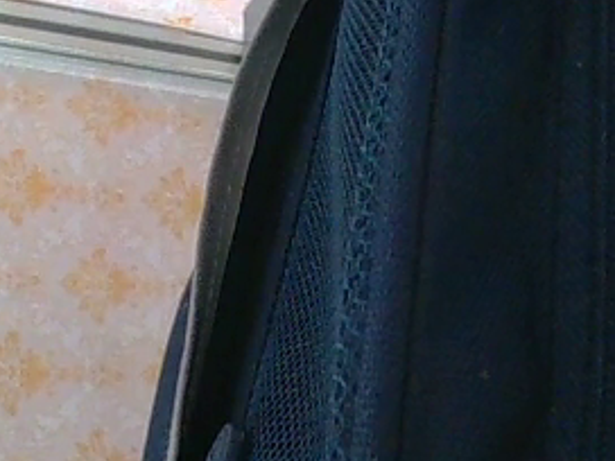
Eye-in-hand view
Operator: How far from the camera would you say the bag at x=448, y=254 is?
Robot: Somewhere near 3.8 in.
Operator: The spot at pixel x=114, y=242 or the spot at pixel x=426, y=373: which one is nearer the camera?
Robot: the spot at pixel x=426, y=373
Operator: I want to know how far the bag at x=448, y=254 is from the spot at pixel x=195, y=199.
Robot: I get 25.6 in.
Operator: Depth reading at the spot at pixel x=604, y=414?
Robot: About 4.0 in from the camera.
